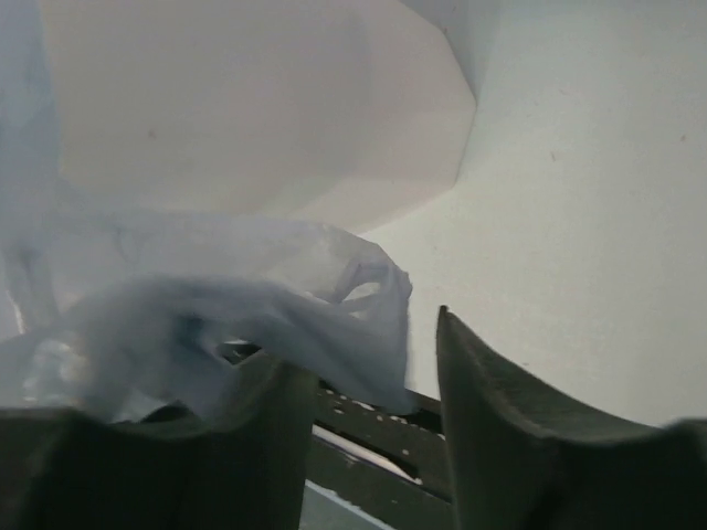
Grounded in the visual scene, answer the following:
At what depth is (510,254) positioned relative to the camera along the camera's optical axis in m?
0.347

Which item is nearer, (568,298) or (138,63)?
(138,63)

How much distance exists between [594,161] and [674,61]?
70mm

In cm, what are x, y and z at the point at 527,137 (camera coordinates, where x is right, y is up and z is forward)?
(12.2, 8.9, 32.6)

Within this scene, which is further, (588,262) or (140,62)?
(588,262)

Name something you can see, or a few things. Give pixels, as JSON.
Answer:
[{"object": "bag", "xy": [187, 319]}, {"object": "bin", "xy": [242, 110]}]

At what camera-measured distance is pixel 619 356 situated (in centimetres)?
31.0

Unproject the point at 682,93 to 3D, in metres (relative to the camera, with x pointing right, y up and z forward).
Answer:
(0.192, 0.100, 0.264)

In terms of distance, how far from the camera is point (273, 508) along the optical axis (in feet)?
0.258

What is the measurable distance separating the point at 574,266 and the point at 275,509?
0.294m

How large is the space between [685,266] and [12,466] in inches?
13.10

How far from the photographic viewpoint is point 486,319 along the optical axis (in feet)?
1.210

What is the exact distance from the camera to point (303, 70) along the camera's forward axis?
19.1 cm

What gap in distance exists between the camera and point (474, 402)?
82mm

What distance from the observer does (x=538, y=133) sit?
32.1 centimetres

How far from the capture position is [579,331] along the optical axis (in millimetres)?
324

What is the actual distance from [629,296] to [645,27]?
165mm

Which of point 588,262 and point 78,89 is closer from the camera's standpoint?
point 78,89
